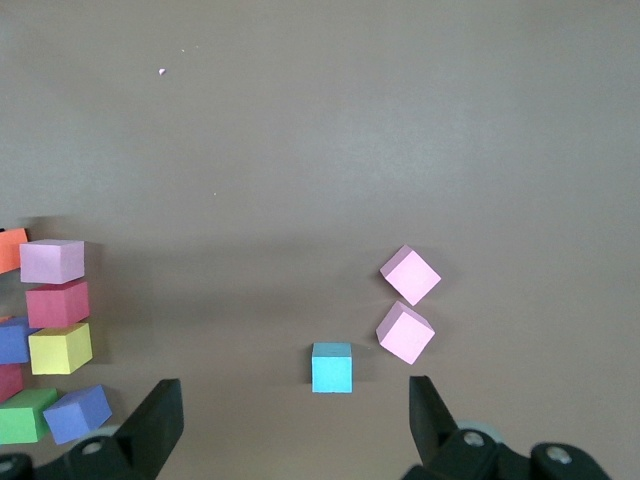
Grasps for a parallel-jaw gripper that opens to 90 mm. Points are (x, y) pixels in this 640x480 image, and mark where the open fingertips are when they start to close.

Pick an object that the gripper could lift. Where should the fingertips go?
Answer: [[306, 365], [356, 365]]

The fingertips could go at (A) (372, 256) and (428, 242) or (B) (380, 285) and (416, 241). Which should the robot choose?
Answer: B

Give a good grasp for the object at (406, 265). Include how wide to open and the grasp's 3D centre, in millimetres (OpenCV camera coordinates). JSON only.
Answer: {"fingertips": [[392, 291], [423, 254]], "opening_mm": 75, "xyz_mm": [133, 49, 600]}

